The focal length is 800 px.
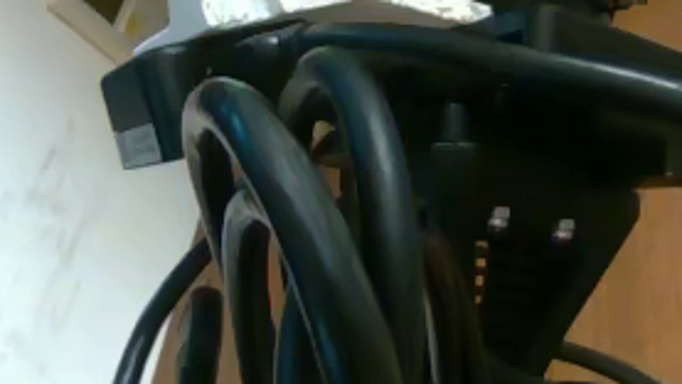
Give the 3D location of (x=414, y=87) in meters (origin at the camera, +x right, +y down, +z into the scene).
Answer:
(0.017, -0.025, 0.187)

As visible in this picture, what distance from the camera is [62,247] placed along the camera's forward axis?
0.76 m

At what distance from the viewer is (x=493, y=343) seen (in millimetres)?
205

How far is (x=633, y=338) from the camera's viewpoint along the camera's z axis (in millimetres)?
518

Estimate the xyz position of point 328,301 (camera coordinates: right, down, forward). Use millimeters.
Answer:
(-1, 10, 74)

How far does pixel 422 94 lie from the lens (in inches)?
7.37

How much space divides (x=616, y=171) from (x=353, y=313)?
137 millimetres

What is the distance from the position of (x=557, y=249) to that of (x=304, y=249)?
5.25 inches

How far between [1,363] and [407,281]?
27.00 inches

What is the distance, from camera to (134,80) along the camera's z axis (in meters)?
0.17

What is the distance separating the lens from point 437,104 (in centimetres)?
18.4

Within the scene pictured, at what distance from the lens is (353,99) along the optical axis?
0.09m

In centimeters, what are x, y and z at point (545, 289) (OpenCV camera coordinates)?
(5.1, 2.4, 19.9)

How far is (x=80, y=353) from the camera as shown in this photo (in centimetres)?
75.0

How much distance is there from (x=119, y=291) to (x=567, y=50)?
0.70 meters

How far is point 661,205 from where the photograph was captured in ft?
1.83

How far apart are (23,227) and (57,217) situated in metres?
0.04
